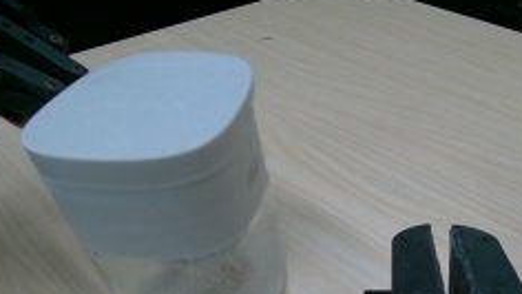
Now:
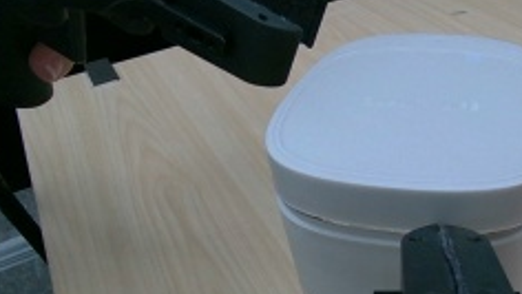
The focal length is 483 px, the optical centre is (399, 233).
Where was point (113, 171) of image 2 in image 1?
out of view
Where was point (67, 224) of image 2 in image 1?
out of view
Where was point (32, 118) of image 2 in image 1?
out of view
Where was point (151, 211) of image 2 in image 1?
out of view
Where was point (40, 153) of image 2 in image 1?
out of view
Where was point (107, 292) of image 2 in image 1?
out of view
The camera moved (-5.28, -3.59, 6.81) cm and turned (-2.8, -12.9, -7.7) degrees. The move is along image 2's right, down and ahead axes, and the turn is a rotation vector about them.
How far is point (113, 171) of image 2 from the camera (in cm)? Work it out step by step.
Same point in image 1: out of view, so can't triangulate
Depth by eye ≈ 30.9 cm
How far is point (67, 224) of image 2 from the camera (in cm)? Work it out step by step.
Same point in image 1: out of view, so can't triangulate
Depth by eye ≈ 27.5 cm
